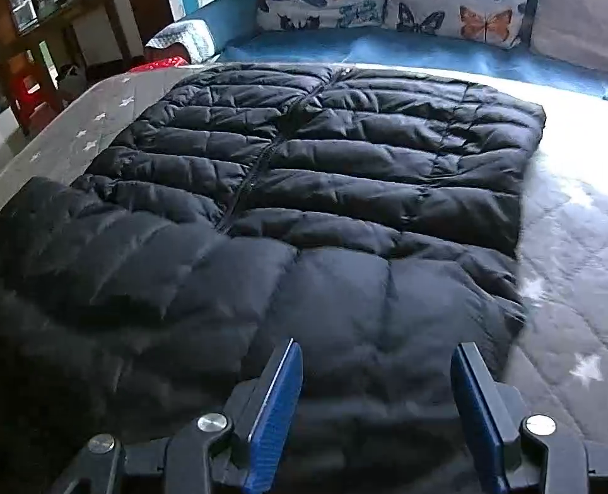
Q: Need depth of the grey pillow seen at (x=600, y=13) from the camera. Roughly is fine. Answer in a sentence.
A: The camera's distance to the grey pillow seen at (x=600, y=13) comes out to 1.02 meters.
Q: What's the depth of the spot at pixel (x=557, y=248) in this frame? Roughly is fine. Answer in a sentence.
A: The z-distance from the camera to the spot at pixel (x=557, y=248) is 0.26 meters.
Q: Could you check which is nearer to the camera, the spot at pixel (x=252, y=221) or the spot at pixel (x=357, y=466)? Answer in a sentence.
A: Comparing the spot at pixel (x=252, y=221) with the spot at pixel (x=357, y=466), the nearer to the camera is the spot at pixel (x=357, y=466).
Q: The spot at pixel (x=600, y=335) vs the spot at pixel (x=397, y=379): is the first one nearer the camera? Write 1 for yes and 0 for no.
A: 0
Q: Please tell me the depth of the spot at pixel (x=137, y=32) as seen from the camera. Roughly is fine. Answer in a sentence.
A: The spot at pixel (x=137, y=32) lies at roughly 2.55 meters from the camera.
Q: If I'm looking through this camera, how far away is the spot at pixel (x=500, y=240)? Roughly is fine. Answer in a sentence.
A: In camera coordinates, the spot at pixel (x=500, y=240) has a depth of 0.23 meters.
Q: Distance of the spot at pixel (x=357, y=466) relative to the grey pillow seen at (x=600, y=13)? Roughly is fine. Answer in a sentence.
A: The distance from the grey pillow seen at (x=600, y=13) to the spot at pixel (x=357, y=466) is 1.79 meters.
